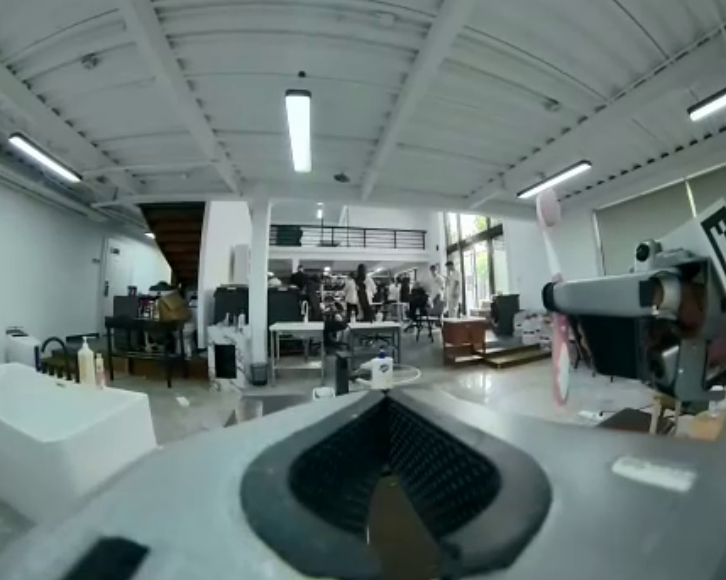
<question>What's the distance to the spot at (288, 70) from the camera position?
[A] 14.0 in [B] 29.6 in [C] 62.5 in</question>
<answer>C</answer>
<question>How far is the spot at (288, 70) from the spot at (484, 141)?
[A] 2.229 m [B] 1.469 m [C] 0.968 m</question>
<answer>A</answer>
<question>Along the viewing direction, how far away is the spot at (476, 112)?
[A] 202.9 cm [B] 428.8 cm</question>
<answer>A</answer>
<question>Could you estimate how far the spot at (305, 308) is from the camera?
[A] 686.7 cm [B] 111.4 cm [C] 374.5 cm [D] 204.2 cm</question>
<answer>C</answer>
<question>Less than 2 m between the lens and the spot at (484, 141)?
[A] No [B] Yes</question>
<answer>A</answer>
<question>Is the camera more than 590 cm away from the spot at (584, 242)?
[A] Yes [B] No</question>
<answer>B</answer>
